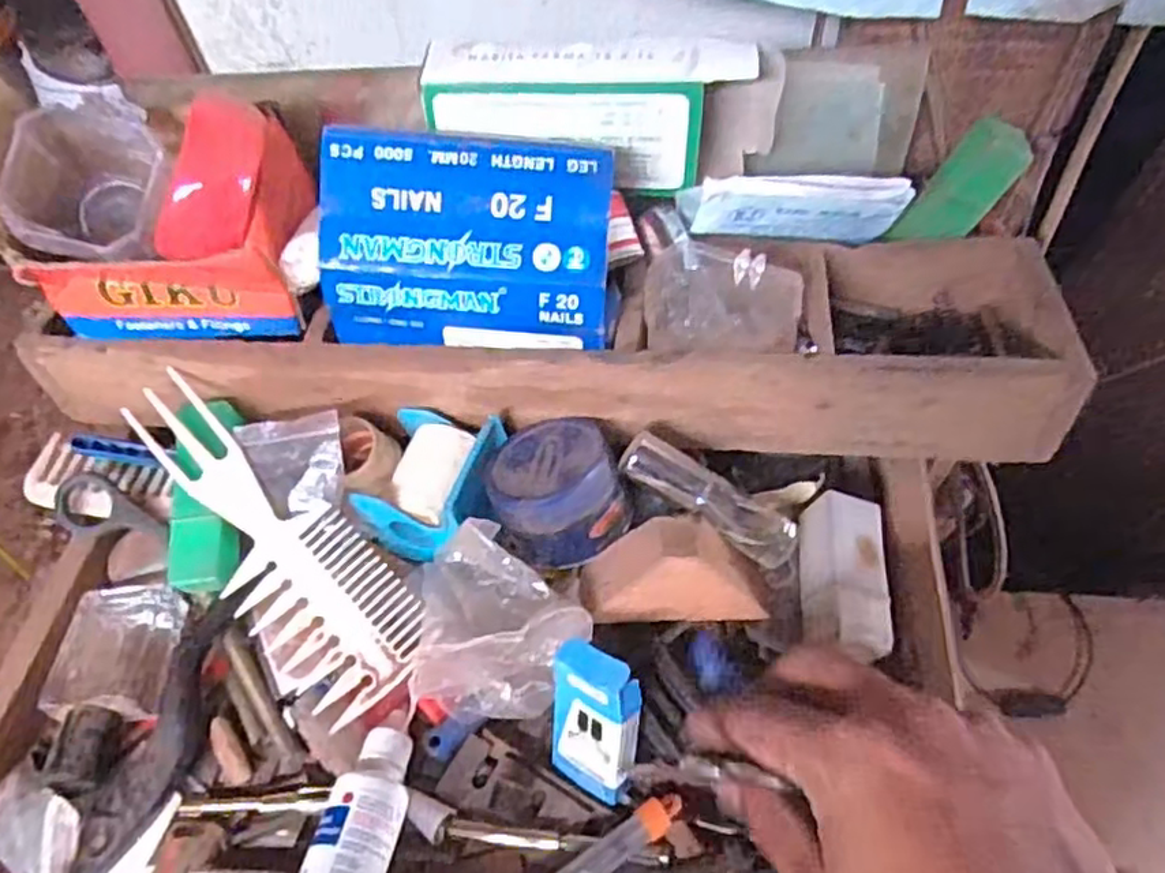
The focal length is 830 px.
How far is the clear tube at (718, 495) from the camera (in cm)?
39.1
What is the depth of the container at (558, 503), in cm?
40.6
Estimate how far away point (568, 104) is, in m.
0.368
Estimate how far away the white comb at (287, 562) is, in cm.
39.3
